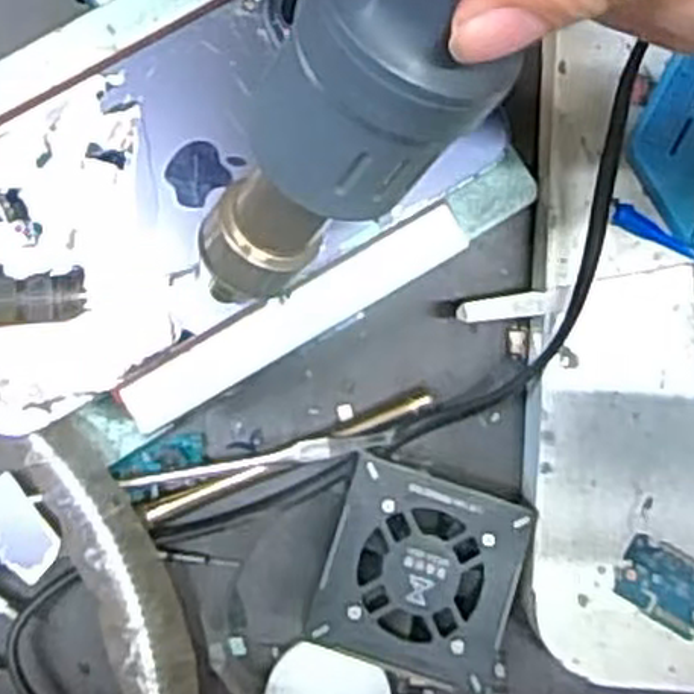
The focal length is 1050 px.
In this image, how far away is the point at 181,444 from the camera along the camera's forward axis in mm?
343

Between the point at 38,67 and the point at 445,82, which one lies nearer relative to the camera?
the point at 445,82

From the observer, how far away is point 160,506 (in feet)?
1.113

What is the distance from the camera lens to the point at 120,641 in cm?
32.6

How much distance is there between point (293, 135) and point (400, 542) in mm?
160

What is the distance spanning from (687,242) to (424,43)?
0.175m

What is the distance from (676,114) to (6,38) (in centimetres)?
22.3

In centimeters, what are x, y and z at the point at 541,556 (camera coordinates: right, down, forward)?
(5.8, 6.2, 32.8)

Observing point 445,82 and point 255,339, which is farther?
point 255,339

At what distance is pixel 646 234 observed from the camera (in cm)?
32.7

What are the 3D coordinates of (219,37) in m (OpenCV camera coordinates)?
(-0.035, -0.085, 0.277)

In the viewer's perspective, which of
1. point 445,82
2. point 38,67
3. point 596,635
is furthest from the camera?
point 596,635

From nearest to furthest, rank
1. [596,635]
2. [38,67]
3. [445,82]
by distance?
[445,82], [38,67], [596,635]

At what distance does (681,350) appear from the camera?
0.328 m

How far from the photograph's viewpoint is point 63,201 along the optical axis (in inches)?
10.85

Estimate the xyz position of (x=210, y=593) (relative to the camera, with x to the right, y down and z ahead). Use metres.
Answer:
(-0.043, 0.076, 0.348)

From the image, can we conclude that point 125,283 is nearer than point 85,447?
Yes

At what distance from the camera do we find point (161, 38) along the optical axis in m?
0.276

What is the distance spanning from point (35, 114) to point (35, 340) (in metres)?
0.060

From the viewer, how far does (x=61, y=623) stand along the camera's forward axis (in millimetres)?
347

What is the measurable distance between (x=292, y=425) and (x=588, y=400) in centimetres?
9.5

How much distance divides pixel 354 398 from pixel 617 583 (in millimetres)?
97

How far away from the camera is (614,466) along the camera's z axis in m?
0.327
